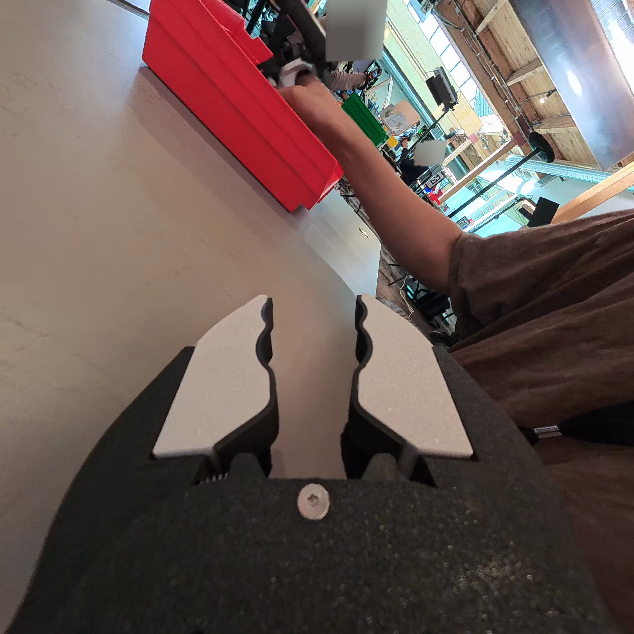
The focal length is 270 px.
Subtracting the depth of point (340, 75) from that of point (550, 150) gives 1.1 m.
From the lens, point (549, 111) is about 5.0 m away.
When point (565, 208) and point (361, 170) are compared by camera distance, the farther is point (565, 208).
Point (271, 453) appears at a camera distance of 0.2 m.
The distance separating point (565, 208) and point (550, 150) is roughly 0.9 m.
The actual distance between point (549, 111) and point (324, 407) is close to 7.5 m.
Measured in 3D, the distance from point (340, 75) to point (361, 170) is 1.8 m.
